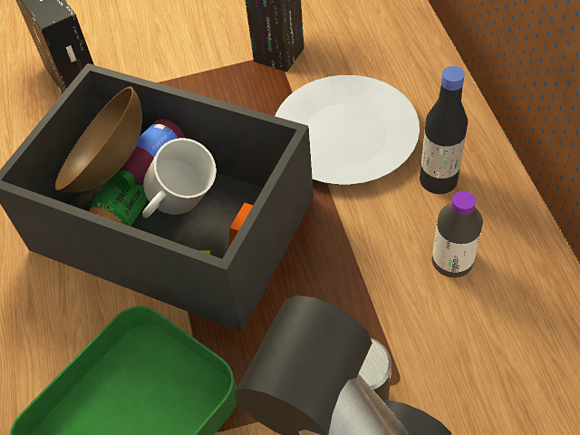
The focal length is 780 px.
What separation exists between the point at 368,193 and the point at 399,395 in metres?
0.34

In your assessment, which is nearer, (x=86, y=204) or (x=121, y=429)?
(x=121, y=429)

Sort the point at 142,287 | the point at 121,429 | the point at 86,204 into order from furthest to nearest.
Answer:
1. the point at 86,204
2. the point at 142,287
3. the point at 121,429

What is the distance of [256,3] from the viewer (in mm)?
1314

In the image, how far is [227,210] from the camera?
1.24 meters

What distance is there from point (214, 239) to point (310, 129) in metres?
0.27

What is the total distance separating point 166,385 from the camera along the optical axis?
106.6 centimetres

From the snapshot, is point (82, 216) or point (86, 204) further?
point (86, 204)

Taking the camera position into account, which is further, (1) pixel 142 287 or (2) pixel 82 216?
(1) pixel 142 287

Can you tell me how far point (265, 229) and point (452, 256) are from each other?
26.7 centimetres

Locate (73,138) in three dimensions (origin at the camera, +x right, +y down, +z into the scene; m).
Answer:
(-0.343, -0.126, 1.219)

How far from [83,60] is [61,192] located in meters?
0.24

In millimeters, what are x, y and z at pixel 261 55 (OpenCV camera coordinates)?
(-52, -295, 1412)

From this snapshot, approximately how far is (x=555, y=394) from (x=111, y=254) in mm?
631

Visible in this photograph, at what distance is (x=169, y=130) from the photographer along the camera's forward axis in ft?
3.92

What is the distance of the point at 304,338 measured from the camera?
702 mm

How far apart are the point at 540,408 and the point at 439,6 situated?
1089mm

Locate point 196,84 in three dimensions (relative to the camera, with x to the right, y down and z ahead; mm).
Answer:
(-171, -243, 1412)

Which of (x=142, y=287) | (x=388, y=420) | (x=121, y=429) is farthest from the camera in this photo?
(x=142, y=287)

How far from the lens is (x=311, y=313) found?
717mm

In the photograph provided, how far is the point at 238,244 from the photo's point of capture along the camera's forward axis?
0.99 m

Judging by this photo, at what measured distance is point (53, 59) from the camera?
1.27 m

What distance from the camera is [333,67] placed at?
141.5 centimetres
